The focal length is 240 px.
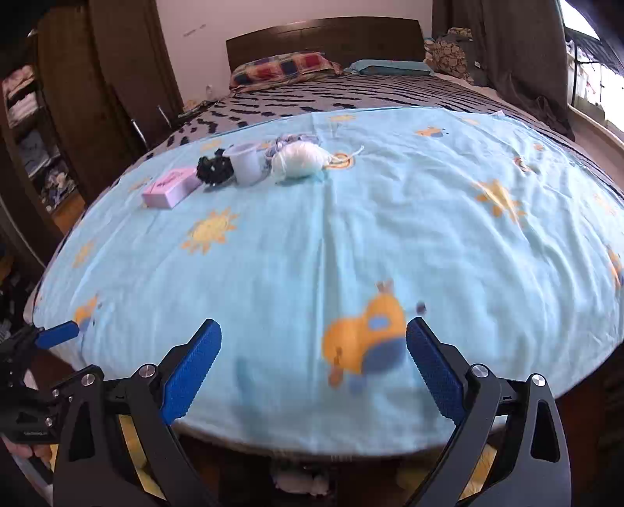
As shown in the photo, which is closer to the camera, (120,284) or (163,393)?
(163,393)

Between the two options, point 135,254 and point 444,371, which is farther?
point 135,254

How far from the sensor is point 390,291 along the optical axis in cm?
13.4

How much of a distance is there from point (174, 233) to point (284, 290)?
16.3cm

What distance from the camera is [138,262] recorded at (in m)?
0.209

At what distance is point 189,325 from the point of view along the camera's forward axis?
0.146m

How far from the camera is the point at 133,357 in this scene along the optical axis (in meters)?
0.138

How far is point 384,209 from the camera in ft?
0.612

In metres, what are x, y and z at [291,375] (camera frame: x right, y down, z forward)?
(-0.011, 0.064, 0.118)

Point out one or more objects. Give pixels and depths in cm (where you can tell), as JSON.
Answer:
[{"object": "wardrobe", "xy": [78, 97]}, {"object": "plaid pillow", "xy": [281, 68], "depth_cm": 109.8}, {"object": "bed", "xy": [390, 233], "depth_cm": 16.5}]

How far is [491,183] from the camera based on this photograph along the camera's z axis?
0.184 meters

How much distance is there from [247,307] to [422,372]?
0.109 metres

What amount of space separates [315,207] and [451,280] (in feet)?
0.425

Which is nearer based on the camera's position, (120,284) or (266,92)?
(120,284)

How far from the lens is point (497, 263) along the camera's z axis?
12.6 cm

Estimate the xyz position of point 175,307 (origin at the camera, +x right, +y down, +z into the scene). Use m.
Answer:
(-0.102, 0.039, 0.159)

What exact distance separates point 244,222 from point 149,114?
5.628 feet

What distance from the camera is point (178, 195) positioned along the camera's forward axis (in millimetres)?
282
